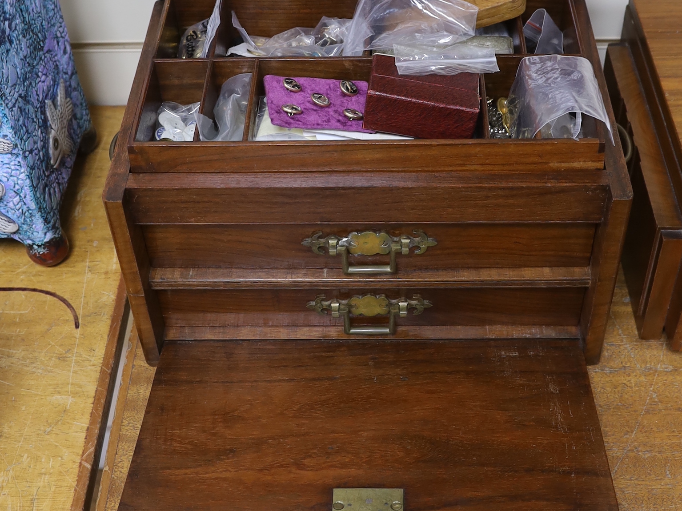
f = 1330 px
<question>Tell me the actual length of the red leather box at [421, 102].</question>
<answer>7 cm</answer>
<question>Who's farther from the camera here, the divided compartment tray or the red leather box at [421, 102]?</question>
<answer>the divided compartment tray</answer>
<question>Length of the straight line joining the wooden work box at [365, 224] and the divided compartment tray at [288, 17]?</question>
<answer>20 cm</answer>
